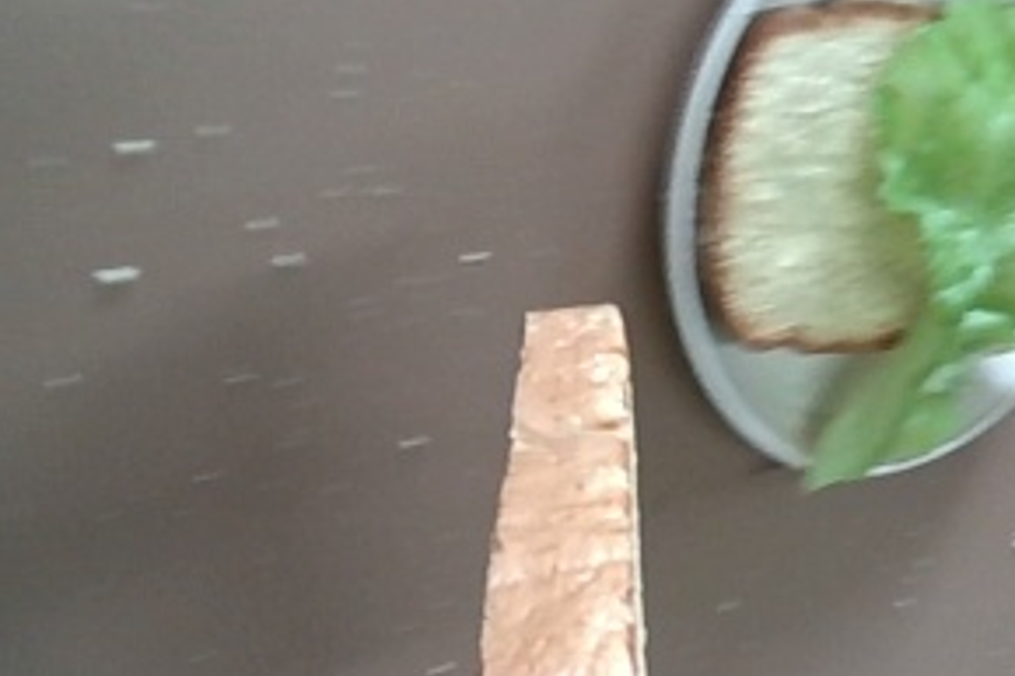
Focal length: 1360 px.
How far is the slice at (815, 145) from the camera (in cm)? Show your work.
Physical span ≈ 10.3 cm
Endpoints: (806, 349), (823, 2)
Span in pixels = √((823 − 806)² + (349 − 2)²) = 347 px
Depth = focal length × physical span / span in pixels = 1360 × 10.3 / 347 = 40.4 cm
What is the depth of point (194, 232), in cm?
33.3
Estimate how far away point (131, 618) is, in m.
0.361
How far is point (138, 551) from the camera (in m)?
0.356
